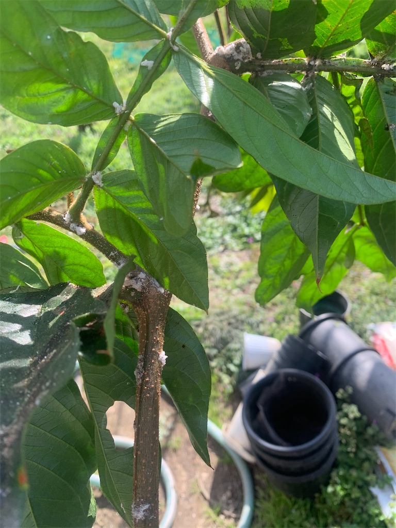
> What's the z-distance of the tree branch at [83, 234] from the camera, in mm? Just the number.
553
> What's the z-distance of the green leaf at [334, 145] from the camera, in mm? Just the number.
547
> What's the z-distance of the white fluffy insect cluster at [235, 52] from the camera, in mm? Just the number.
576
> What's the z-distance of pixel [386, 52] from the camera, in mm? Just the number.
584
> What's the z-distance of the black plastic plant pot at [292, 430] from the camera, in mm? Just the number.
1595
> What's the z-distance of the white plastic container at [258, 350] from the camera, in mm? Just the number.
1820
